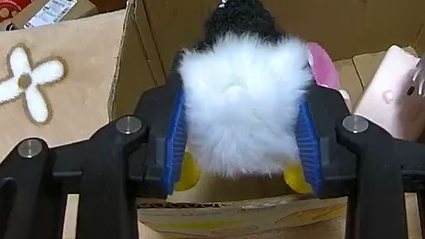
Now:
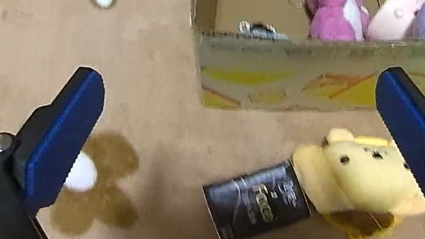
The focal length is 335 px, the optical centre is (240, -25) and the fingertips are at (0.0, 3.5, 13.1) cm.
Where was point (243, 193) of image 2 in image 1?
out of view
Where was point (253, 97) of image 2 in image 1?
[219, 232]
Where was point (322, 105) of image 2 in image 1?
[306, 225]
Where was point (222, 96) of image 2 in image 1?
[181, 234]
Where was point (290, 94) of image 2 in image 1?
[262, 226]
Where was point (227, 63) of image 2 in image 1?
[171, 220]
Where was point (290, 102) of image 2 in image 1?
[265, 228]
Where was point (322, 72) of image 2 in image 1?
[294, 211]
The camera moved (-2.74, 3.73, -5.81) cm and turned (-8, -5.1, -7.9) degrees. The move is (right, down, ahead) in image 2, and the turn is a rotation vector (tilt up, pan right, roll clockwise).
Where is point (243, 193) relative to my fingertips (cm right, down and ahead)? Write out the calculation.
Same point in image 1: out of view, so can't triangulate
Depth ≈ 19.0 cm
Right of the camera ≈ 0.2 cm
Down from the camera ≈ 14.6 cm
Offset = (right, down, depth) - fingertips = (0.2, 14.6, 19.0) - (0.0, 3.5, 13.1) = (0.2, 11.1, 5.9) cm
Between the fingers? no
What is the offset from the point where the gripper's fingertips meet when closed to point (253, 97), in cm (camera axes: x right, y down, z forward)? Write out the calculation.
Same point in image 1: (219, 232)
Lens distortion: too large to triangulate
Depth ≈ 23.4 cm
Right of the camera ≈ 1.0 cm
Down from the camera ≈ 8.9 cm
Offset = (right, down, depth) - fingertips = (1.0, 8.9, 23.4) - (0.0, 3.5, 13.1) = (1.0, 5.4, 10.3) cm
Between the fingers? no
